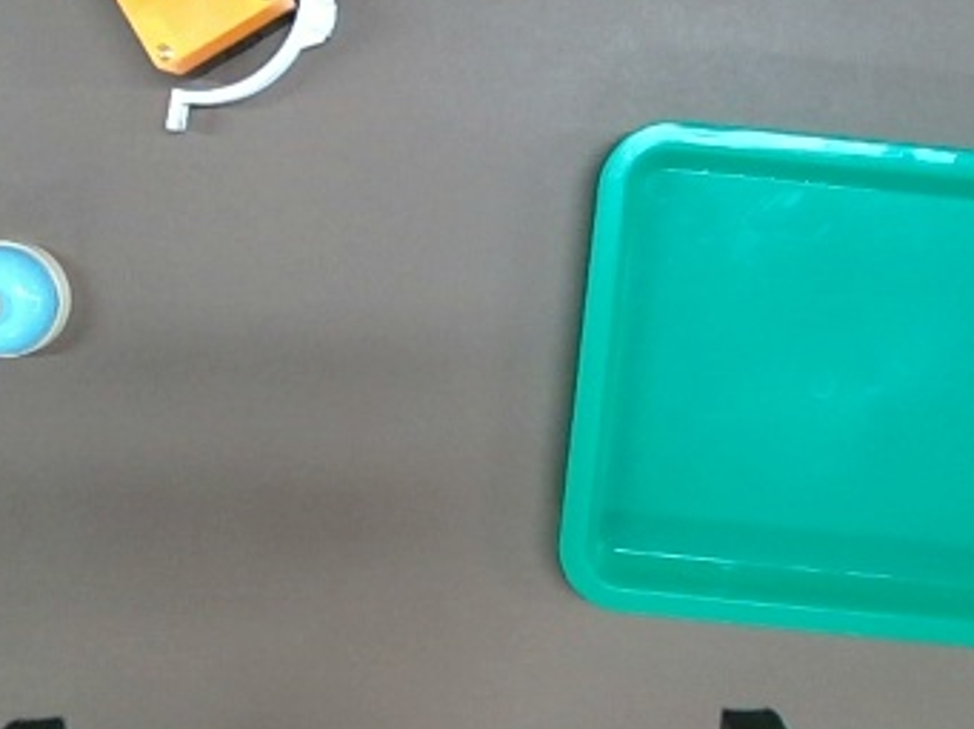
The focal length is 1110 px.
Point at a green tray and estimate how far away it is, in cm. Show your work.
Pixel: (889, 384)
Edges: (875, 635), (924, 146)
Size in pixels = √((924 - 875)² + (635 - 146)²) = 491 px
Physical size ≈ 26.2 cm
Depth = focal length × physical size / size in pixels = 1110 × 26.2 / 491 = 59.2 cm
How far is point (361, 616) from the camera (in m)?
0.636
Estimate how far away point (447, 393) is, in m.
0.616
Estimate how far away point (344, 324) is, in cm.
61.2
